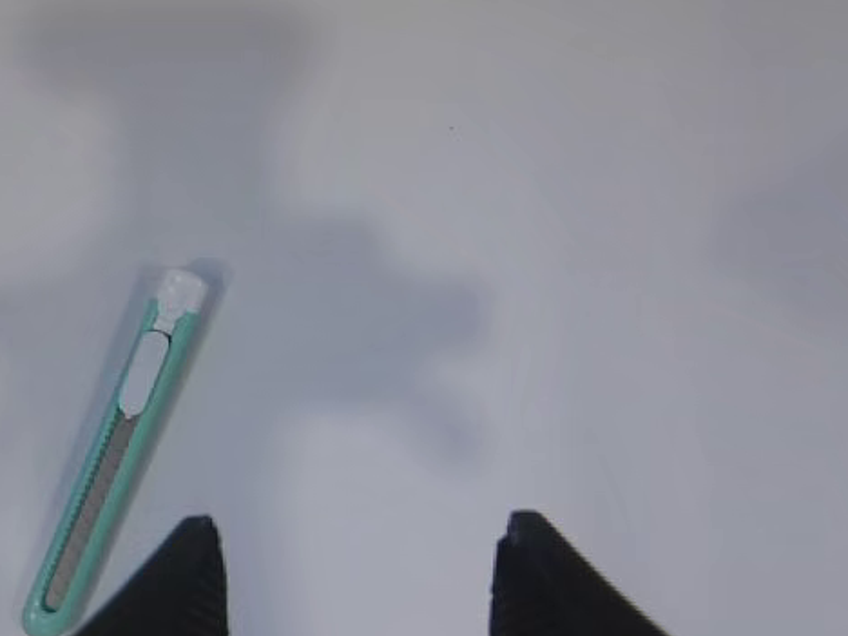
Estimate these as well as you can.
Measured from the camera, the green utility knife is 0.29m away.
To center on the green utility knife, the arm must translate left.
